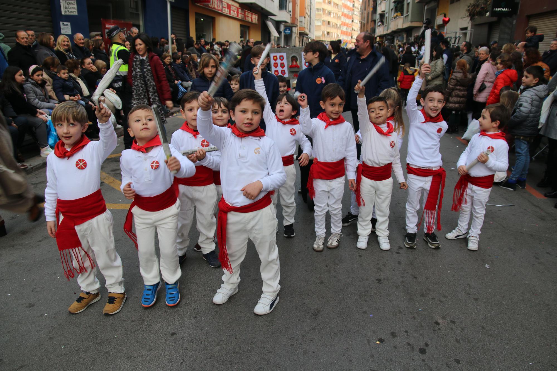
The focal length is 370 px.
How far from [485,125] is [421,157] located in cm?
74

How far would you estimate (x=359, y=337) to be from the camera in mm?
2686

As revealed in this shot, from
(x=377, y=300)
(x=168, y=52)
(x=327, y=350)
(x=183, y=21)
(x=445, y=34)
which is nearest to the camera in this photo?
(x=327, y=350)

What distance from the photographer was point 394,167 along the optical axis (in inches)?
157

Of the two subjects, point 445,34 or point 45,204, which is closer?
point 45,204

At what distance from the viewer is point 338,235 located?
13.4 ft

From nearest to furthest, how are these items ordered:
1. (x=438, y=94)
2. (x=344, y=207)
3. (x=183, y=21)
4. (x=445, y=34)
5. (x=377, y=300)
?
(x=377, y=300)
(x=438, y=94)
(x=344, y=207)
(x=183, y=21)
(x=445, y=34)

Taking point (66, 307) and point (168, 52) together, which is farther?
point (168, 52)

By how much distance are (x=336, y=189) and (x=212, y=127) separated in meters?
1.66

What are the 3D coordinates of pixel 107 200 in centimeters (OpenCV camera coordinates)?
(-242, 21, 525)

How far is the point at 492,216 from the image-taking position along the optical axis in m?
4.87

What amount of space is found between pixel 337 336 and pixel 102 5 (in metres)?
14.0

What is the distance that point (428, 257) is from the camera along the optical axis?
3842 mm

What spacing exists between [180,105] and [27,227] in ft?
8.36

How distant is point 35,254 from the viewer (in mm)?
3824

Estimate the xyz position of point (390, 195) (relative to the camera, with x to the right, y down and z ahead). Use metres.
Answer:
(1.19, 0.10, 3.93)

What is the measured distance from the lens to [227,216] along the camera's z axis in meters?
2.81

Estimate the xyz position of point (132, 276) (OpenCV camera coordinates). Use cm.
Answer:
(-135, 84, 343)

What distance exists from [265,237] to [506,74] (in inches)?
263

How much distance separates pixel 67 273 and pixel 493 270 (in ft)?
12.6

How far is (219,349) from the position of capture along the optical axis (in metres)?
2.57

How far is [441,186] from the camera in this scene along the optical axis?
4164 millimetres

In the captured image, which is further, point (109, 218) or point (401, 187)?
point (401, 187)
